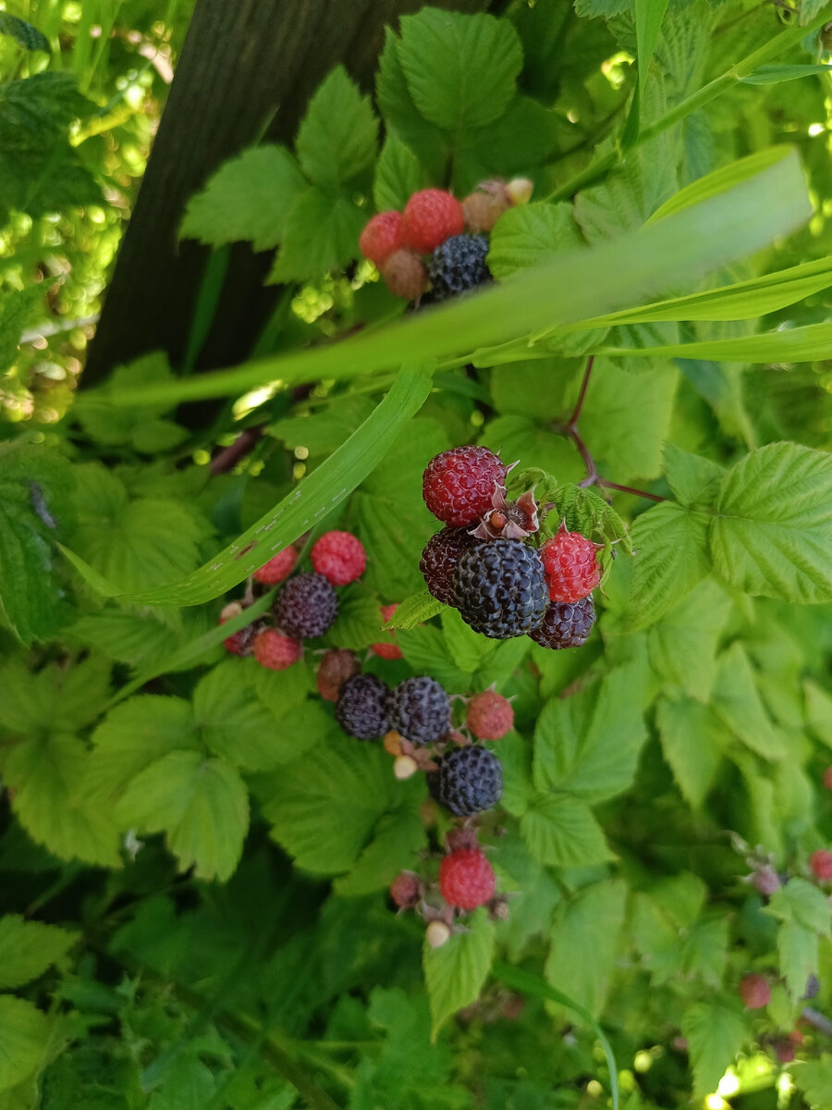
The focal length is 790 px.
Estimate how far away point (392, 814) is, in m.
0.217
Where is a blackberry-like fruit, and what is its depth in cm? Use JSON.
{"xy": [500, 588], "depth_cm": 11.1}
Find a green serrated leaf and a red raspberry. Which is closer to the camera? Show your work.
Green serrated leaf: pixel (592, 738), depth ≈ 22.0 cm
Red raspberry: pixel (462, 484), depth ≈ 11.9 cm
Comparison: 11.9 < 22.0
Closer: red raspberry
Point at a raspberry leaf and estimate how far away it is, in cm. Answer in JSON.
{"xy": [586, 944], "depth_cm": 22.9}
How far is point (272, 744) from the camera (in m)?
0.198
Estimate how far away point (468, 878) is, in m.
0.179
